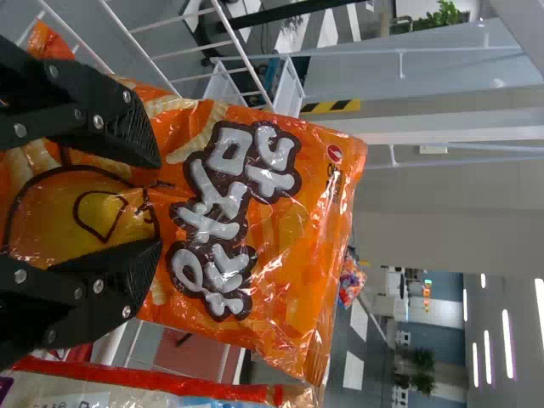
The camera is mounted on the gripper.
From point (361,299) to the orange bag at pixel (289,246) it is 251.2 in.
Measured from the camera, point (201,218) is 6.5 in away.
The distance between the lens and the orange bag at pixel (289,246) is 6.8 in.
